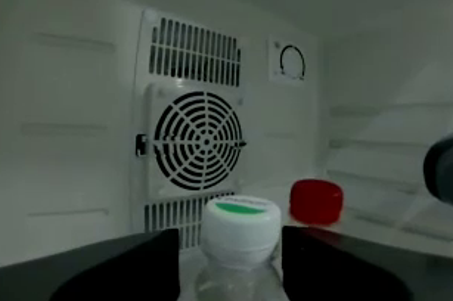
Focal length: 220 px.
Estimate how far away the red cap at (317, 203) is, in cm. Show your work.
True size ~ 3.2 cm
Opposite edges: (289, 203), (343, 203)
Size in the image = 343 - 289 = 54 px
Depth = focal length * true size / size in the image = 220 * 3.2 / 54 = 13.0 cm
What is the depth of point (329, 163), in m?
0.266
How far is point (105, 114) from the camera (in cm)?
14.5
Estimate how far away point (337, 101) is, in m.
0.263
